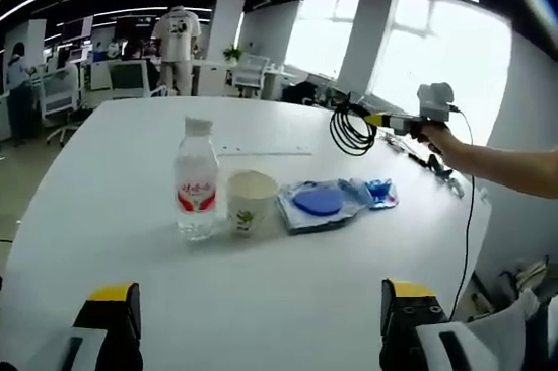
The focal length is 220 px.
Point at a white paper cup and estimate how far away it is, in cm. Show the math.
Pixel: (252, 191)
Endpoints: (252, 170), (252, 232)
Apparent size = 232 − 170 = 62 px
Real size ≈ 9.2 cm
Distance = focal length × real size / apparent size = 220 × 9.2 / 62 = 32.6 cm
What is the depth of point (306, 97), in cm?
247.6
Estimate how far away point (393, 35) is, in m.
1.768
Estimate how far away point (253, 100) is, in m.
1.015
